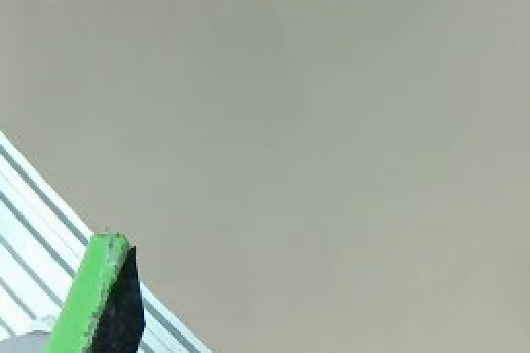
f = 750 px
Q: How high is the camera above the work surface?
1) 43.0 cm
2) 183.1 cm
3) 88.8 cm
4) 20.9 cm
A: 1
